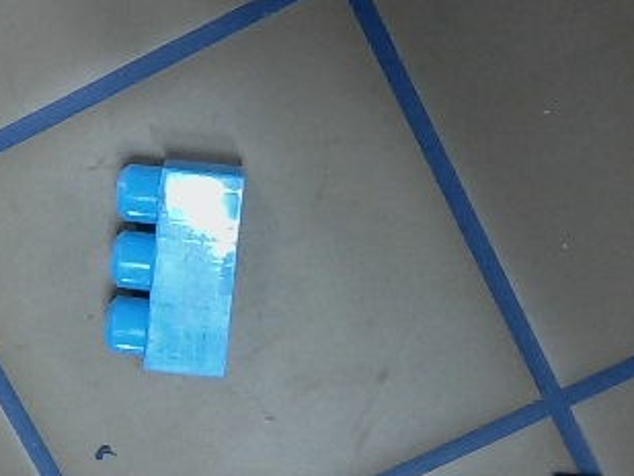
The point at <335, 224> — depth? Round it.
It's about 47cm away.
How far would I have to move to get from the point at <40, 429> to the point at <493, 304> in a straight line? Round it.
roughly 23cm
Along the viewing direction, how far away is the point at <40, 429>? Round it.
Its depth is about 47cm.
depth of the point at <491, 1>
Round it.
Its depth is about 45cm.
